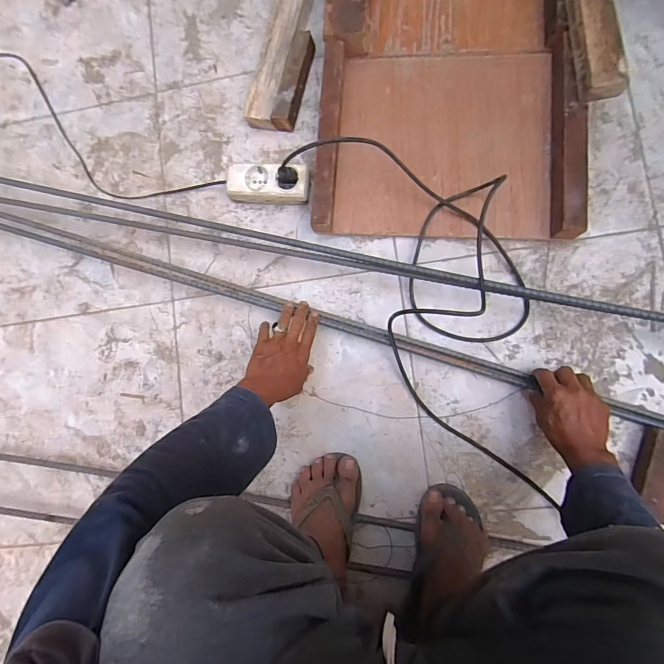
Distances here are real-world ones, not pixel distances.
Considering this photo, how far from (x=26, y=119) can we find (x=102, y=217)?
10.88 inches

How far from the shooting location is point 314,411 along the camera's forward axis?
0.652 metres

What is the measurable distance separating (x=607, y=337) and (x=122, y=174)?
0.883 meters

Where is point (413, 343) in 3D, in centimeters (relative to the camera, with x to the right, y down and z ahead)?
(12.8, 1.8, 61.3)

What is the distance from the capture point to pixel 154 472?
0.345 meters

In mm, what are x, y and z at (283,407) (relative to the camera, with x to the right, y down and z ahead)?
(-81, 127, 659)

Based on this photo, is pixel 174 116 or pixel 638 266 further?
pixel 174 116

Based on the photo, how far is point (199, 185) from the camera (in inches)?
28.16

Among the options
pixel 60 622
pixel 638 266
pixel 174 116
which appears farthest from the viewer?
pixel 174 116

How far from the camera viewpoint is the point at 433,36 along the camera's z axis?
664mm

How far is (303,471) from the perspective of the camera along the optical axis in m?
0.624

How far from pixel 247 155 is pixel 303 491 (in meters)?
0.584

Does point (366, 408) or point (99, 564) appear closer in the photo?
point (99, 564)

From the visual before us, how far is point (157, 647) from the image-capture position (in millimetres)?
195

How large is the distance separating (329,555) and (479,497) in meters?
0.246

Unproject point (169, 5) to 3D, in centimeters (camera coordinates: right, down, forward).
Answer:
(-31.4, -62.9, 75.4)

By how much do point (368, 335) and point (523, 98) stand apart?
1.506ft

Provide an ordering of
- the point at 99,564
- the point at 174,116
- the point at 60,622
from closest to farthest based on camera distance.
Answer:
the point at 60,622, the point at 99,564, the point at 174,116

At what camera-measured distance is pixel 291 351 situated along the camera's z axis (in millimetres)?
557

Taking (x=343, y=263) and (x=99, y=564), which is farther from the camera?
(x=343, y=263)

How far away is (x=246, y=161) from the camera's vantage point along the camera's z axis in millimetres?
703

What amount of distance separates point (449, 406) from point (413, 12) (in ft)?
2.200

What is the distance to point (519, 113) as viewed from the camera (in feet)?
2.073
